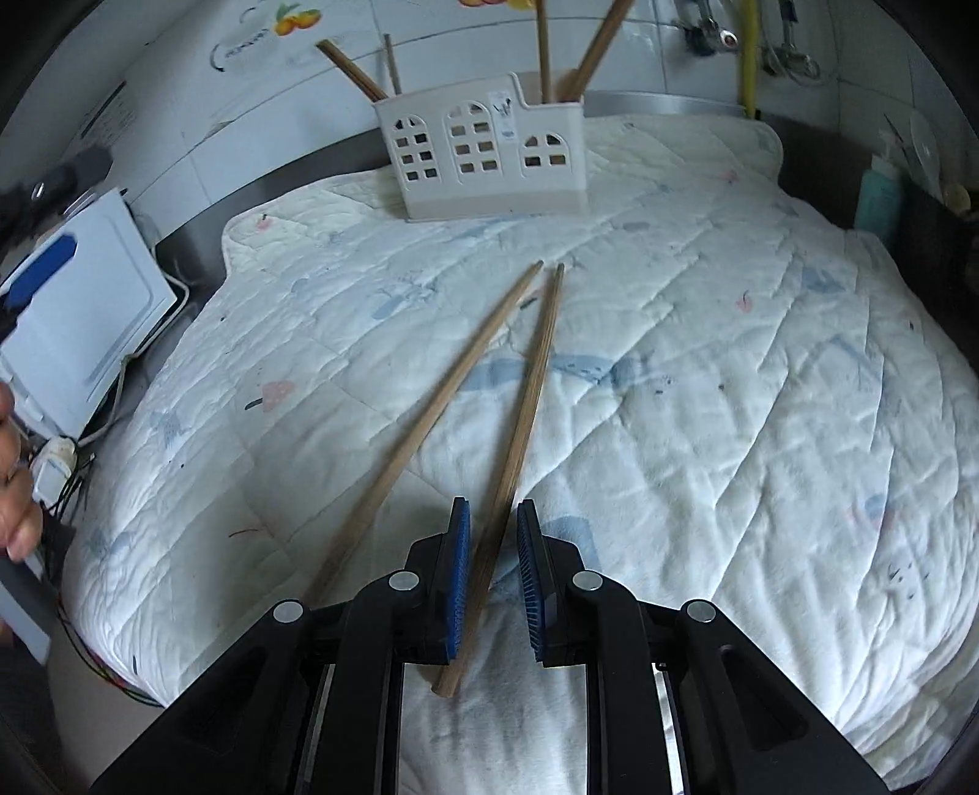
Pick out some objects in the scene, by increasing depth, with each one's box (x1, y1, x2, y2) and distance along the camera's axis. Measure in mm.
wooden chopstick: [433, 264, 565, 698]; 122 mm
wooden chopstick: [303, 262, 543, 607]; 139 mm
white plastic basket: [375, 73, 587, 220]; 275 mm

